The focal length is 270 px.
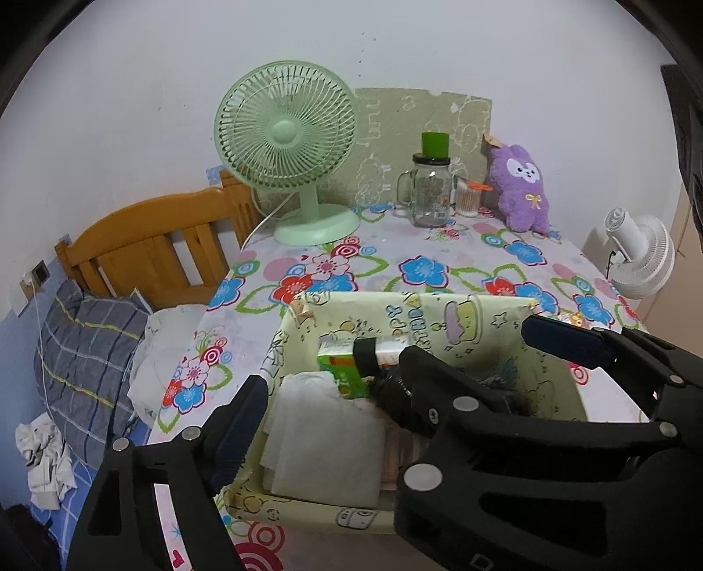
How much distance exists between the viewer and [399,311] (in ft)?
0.642

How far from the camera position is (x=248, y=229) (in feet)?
1.935

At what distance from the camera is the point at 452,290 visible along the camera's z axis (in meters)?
0.345

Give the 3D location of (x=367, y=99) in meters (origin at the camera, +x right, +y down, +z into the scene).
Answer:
(0.027, -0.435, 0.446)

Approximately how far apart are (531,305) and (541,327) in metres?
0.067

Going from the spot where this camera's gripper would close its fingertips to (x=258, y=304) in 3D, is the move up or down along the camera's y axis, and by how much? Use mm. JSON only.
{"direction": "up", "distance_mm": 39}

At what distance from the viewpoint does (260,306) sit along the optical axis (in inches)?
13.76

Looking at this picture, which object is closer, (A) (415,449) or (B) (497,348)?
(A) (415,449)

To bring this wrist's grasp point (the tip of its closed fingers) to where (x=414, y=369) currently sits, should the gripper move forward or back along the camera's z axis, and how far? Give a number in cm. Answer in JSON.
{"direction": "back", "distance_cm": 3.4}

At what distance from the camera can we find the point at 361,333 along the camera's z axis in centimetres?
21.1

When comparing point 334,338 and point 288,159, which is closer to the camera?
point 334,338

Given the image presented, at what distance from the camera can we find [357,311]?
0.655ft

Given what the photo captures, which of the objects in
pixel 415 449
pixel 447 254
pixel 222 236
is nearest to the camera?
pixel 415 449

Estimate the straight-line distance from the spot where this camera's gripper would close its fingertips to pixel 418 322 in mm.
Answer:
88

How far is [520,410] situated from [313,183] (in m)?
0.403

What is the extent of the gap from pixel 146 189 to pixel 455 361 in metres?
0.807

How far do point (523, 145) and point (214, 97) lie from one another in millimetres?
737

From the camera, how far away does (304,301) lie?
20.0cm

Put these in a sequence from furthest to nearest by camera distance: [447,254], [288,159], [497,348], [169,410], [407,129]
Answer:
1. [407,129]
2. [447,254]
3. [288,159]
4. [169,410]
5. [497,348]

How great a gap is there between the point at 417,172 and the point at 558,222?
51.9 cm

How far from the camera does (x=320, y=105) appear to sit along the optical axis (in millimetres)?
290

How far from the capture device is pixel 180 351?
385mm

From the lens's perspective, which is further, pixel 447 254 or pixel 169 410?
pixel 447 254

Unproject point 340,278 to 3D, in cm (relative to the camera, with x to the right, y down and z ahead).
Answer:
(-2.0, -4.1, 38.6)

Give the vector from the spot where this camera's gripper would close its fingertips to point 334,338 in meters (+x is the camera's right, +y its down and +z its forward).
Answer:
(-0.016, -0.009, 0.089)

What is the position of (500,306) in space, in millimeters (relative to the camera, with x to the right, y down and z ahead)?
(111, -1, 184)

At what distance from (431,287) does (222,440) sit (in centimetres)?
32.7
